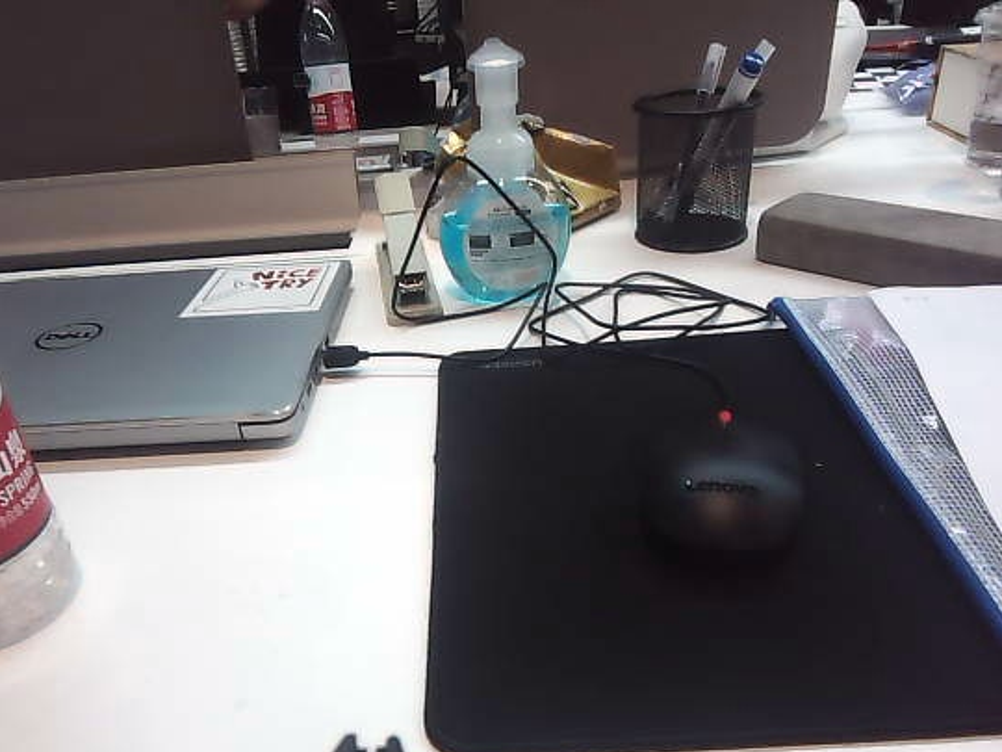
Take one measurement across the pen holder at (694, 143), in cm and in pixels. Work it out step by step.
True size ≈ 7.8 cm
Opposite edges: (639, 171), (750, 171)
Size in the image = 750 − 639 = 111 px
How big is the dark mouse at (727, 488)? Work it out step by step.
True size ≈ 5.7 cm
Opposite edges: (646, 488), (802, 488)
Size in the image = 802 − 646 = 156 px
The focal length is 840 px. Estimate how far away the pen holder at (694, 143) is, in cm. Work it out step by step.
Distance = focal length × true size ÷ size in the image = 840 × 7.8 ÷ 111 = 59.0 cm
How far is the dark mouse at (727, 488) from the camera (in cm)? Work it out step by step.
Distance = focal length × true size ÷ size in the image = 840 × 5.7 ÷ 156 = 30.7 cm
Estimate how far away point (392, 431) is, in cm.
43.8
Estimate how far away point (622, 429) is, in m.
0.41
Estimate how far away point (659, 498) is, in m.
0.33
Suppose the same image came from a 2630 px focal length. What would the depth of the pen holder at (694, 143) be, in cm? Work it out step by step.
Distance = focal length × true size ÷ size in the image = 2630 × 7.8 ÷ 111 = 184.8 cm
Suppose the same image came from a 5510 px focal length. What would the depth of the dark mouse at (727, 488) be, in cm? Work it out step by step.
Distance = focal length × true size ÷ size in the image = 5510 × 5.7 ÷ 156 = 201.3 cm
